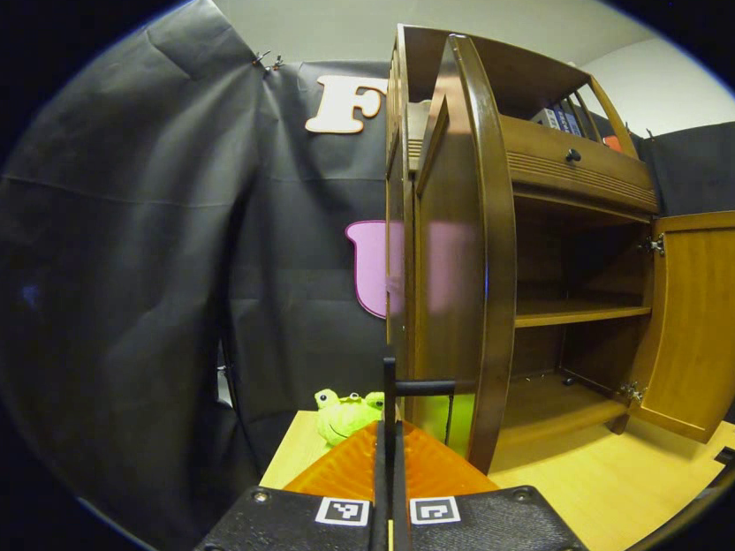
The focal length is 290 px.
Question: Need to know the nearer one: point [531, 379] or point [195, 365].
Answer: Point [195, 365].

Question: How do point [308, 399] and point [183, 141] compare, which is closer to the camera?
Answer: Point [183, 141].

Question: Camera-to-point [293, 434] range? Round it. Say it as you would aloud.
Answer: Sixty centimetres.

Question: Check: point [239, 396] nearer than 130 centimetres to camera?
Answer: Yes.

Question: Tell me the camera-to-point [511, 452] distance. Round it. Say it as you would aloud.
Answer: Forty-seven centimetres.

